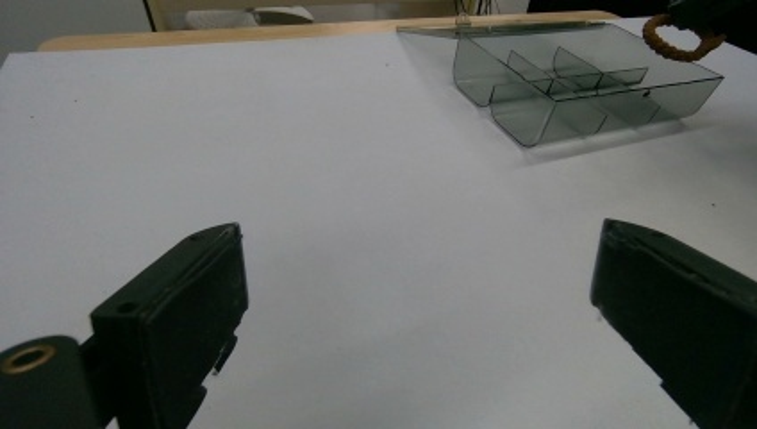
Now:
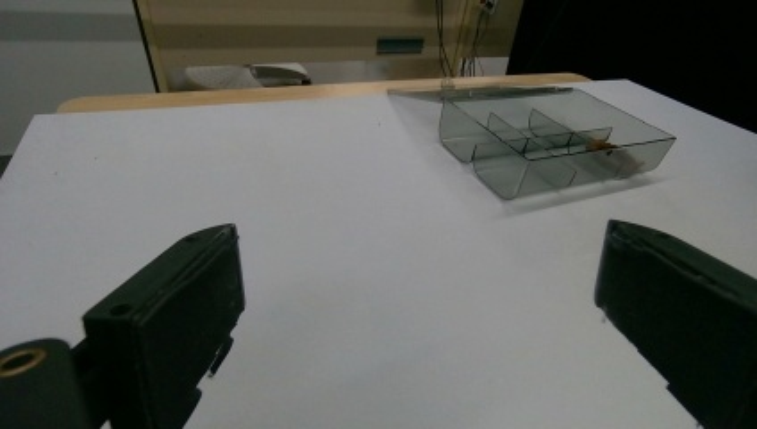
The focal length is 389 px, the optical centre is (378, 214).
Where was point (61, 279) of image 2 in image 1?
[37, 232]
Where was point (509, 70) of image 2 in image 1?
[531, 7]
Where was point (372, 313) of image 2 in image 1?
[375, 270]
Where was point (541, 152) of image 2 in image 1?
[568, 94]
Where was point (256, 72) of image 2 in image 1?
[259, 17]
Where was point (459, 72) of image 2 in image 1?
[475, 12]
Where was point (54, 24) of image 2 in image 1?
out of view
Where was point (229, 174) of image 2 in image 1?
[221, 118]
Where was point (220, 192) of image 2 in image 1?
[211, 138]
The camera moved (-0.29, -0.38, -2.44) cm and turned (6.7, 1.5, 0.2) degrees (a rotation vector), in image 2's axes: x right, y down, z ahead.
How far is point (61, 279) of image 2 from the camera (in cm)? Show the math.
Same point in image 1: (37, 232)
Lens distortion: small
With the camera's turn undone = (37, 232) rotated by (-6.7, -1.5, -0.2) degrees = (14, 280)
Disparity in x = 14 − 61 = -47 px
Pixels from centre = 14 − 378 = -364 px
Depth = (focal length × move right − pixels from centre × move ahead) ÷ disparity = (389 × (-0.29) − (-364) × (-2.44)) ÷ (-47) = (-112.81 − 888.16) ÷ (-47) = -1000.97 ÷ (-47) = 21.3 cm
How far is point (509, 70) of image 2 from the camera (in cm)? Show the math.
Same point in image 1: (531, 7)
Lens distortion: small
With the camera's turn undone = (531, 7) rotated by (-6.7, -1.5, -0.2) degrees = (511, 63)
Disparity in y = 63 − 70 = -7 px, too small to triangulate
Estimated depth ≈ 165.0 cm
